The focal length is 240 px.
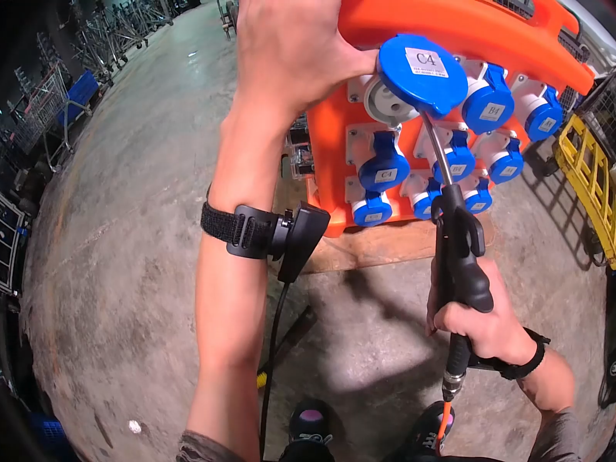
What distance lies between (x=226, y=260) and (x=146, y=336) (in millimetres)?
718

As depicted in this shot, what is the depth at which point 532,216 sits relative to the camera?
24.07 inches

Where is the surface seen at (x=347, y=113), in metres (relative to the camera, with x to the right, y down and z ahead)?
(0.045, -0.140, 0.256)

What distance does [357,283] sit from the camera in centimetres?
59.9

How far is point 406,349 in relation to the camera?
20.49 inches

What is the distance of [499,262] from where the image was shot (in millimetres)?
549

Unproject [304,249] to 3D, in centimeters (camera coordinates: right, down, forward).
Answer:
(-0.3, 1.6, 20.4)

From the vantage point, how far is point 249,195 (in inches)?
6.22

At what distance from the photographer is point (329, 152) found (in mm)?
311

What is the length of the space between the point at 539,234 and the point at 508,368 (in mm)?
825

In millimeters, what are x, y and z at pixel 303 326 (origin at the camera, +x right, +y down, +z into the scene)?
(-14, 240, 564)

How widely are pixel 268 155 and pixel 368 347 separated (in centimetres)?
54.6

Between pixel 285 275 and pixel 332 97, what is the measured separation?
0.191 metres

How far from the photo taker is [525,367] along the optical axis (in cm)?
12.8

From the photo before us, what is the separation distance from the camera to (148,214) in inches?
31.32

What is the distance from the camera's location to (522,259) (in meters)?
0.556

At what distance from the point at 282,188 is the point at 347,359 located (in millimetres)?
468
